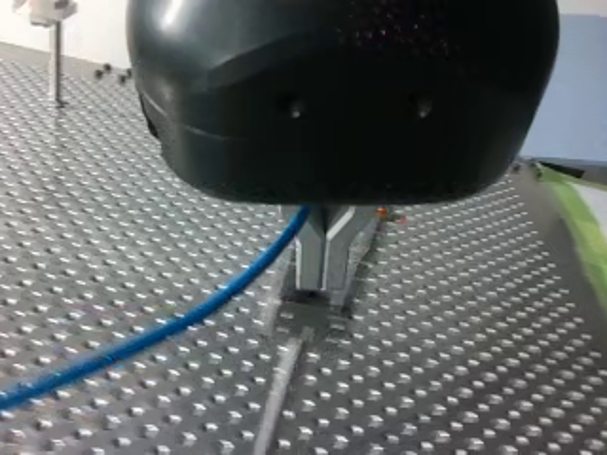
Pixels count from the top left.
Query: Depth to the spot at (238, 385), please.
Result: 33 centimeters, roughly.
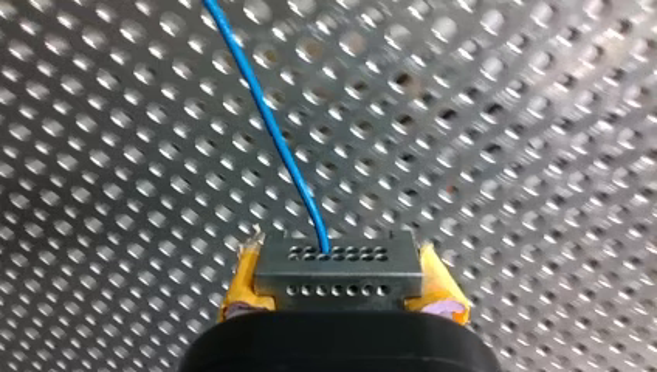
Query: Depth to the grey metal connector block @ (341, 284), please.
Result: 11 centimeters, roughly.
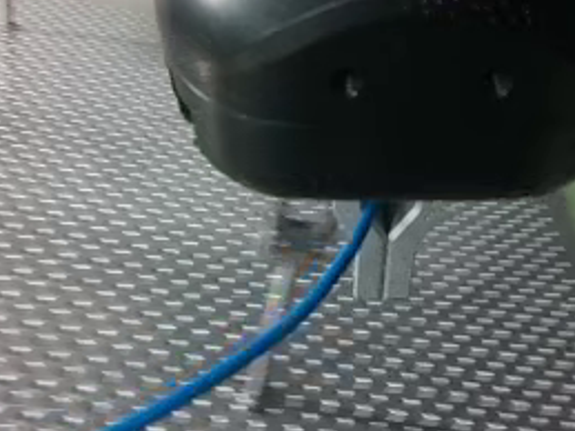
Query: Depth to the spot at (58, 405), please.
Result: 35 centimeters, roughly.
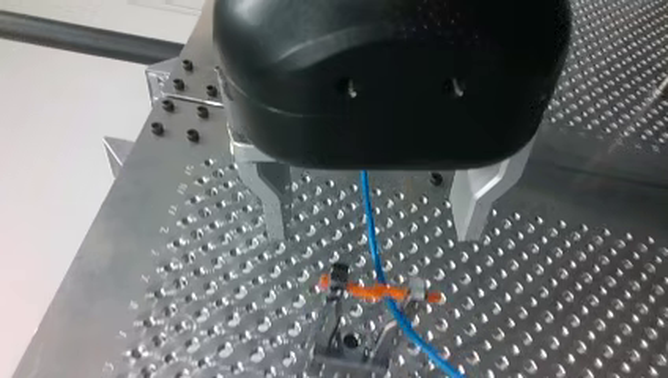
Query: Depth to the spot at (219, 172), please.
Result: 39 centimeters, roughly.
